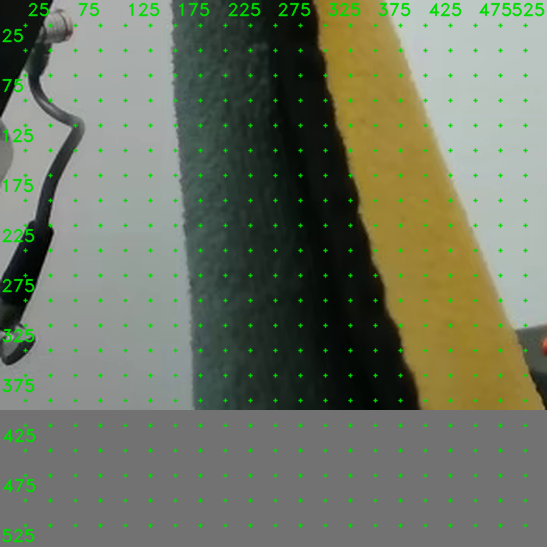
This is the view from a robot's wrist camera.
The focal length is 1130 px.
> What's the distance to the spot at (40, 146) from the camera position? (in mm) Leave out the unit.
827
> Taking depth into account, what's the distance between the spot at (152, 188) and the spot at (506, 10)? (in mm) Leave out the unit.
293
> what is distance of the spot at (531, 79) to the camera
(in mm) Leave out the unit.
810
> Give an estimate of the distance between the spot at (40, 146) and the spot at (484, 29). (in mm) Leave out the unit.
336
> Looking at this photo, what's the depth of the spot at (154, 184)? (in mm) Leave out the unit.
868
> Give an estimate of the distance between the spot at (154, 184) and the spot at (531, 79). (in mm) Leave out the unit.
289
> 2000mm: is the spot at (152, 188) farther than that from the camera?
Nope
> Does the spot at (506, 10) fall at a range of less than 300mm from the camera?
Nope
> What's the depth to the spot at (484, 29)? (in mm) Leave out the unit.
853
